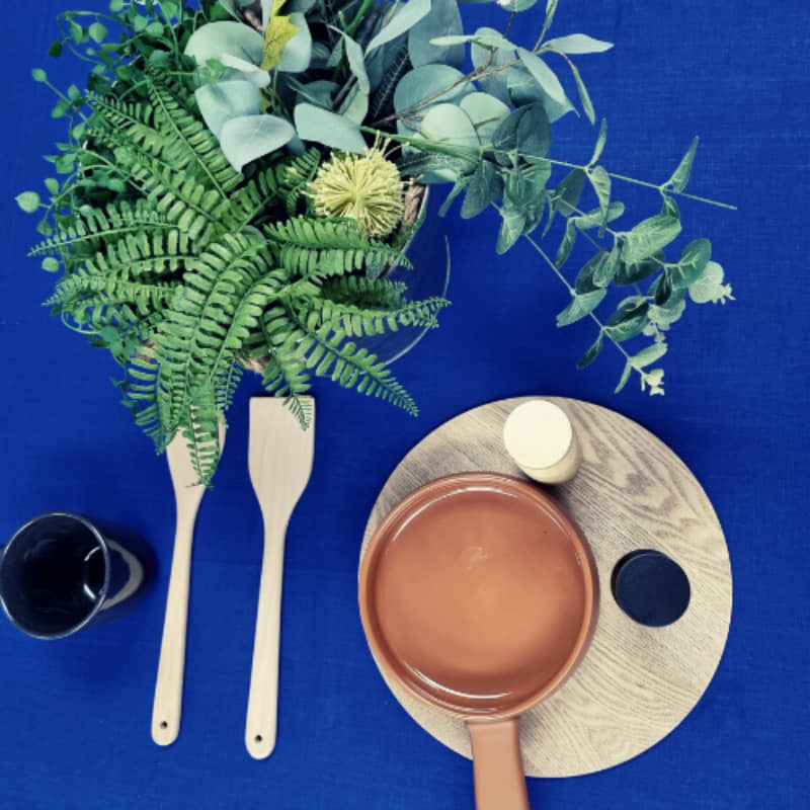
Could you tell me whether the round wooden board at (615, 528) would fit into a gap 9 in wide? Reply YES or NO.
NO

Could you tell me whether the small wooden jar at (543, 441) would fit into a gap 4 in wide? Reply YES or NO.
YES

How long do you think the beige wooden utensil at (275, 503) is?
12.4 in

